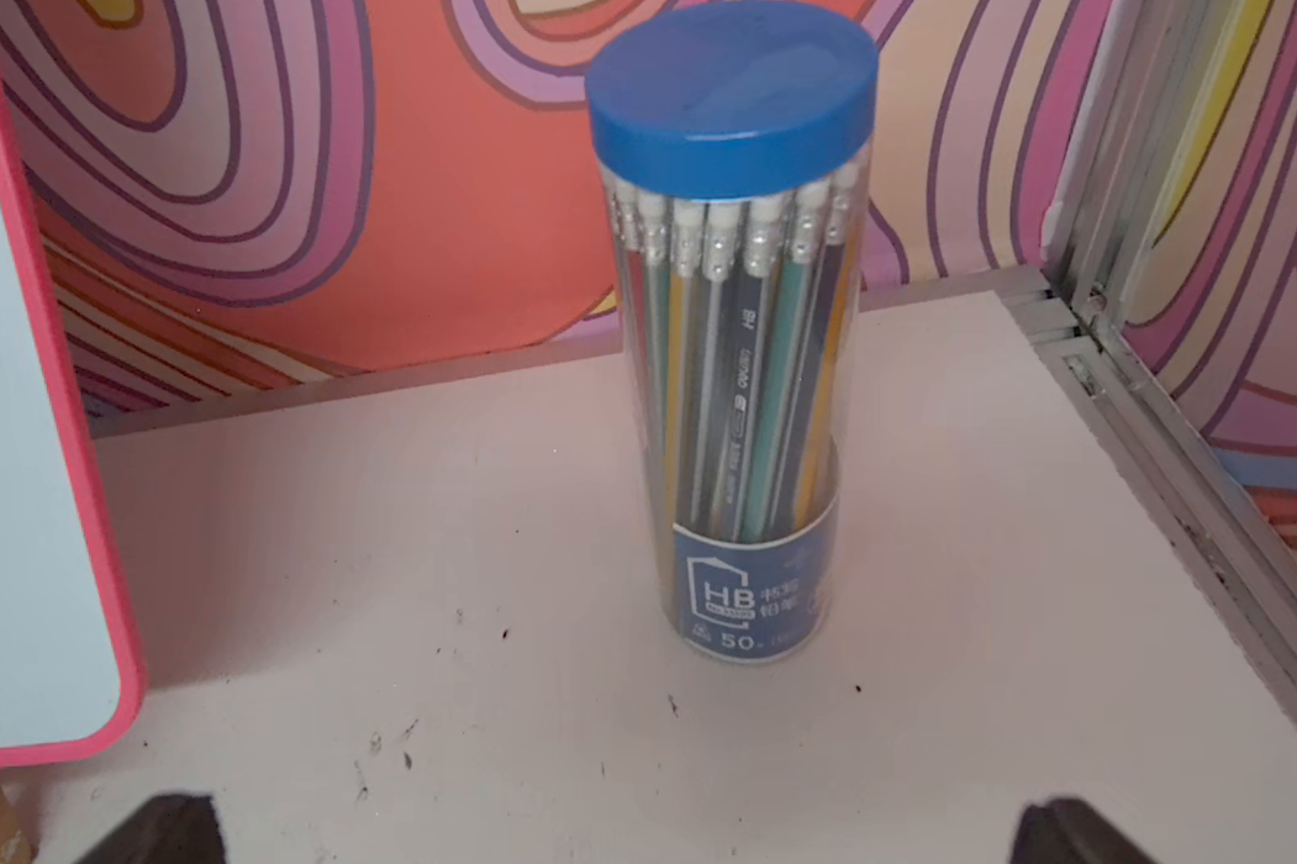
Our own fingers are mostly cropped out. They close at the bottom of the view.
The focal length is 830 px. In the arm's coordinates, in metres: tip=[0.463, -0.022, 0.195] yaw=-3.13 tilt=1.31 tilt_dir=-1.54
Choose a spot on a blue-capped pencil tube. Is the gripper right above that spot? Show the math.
Blue-capped pencil tube: at (736, 353)
Spot straight below the gripper: below the picture
Error right in the picture ≈ 0.023 m
Error up in the picture ≈ 0.131 m
Picture right, in the arm's axes = (cos(yaw), sin(yaw)) = (cos(-3.13), sin(-3.13)) = (-1.000, -0.012)
Picture up, in the arm's axes = (-sin(yaw), cos(yaw)) = (0.012, -1.000)
Move = error right · picture right + error up · picture up = 0.023 · (-1.000, -0.012) + 0.131 · (0.012, -1.000) = (-0.021, -0.131) m
Target = tip + move = (0.463, -0.022) + (-0.021, -0.131) = (0.442, -0.153) m
Distance to move = √((-0.021)² + (-0.131)²) = 0.133 m
Lined up (within 0.02 m)? 0.133 ≥ 0.02, so no
